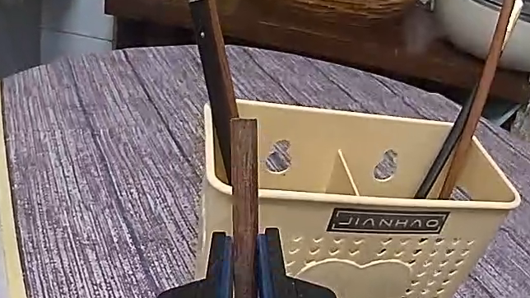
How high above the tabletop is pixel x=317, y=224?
13.7 cm

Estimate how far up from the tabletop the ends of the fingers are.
16.7 cm

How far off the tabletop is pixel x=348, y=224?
13.8 cm

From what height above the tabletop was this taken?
26.0 cm

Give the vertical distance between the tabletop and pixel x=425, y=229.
13.6 cm

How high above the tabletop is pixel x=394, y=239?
13.0 cm

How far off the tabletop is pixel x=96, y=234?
0.0 cm

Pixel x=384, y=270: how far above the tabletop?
11.0 cm

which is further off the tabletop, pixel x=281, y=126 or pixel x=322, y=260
pixel x=281, y=126

